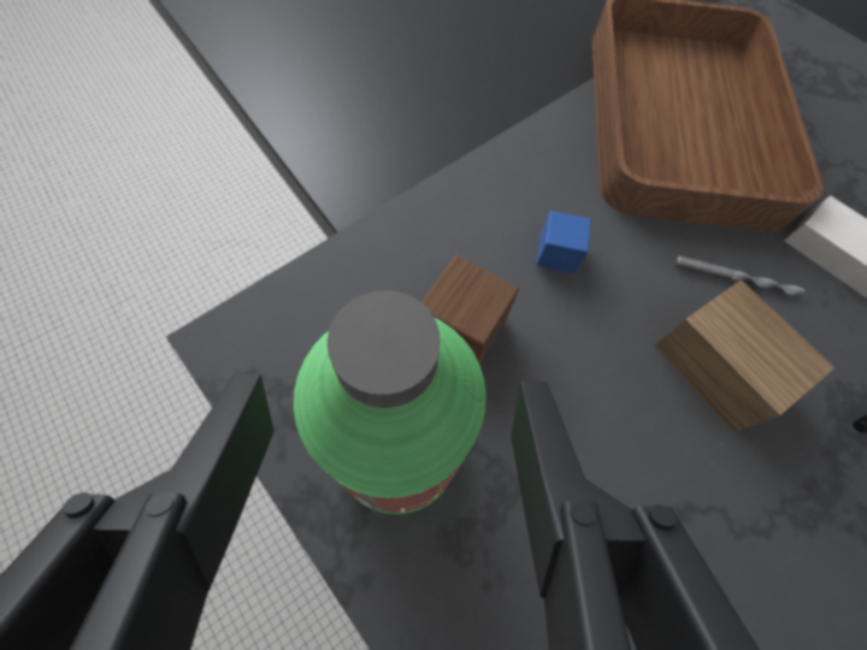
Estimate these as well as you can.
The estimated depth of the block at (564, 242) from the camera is 11.7 in.
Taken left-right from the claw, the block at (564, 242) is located 3.7 in to the right.
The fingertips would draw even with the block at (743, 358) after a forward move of 4.3 in.
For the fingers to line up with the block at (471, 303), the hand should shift 1.2 in to the right.
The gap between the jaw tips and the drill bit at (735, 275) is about 11.6 in.
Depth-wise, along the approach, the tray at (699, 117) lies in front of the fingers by 12.8 in.
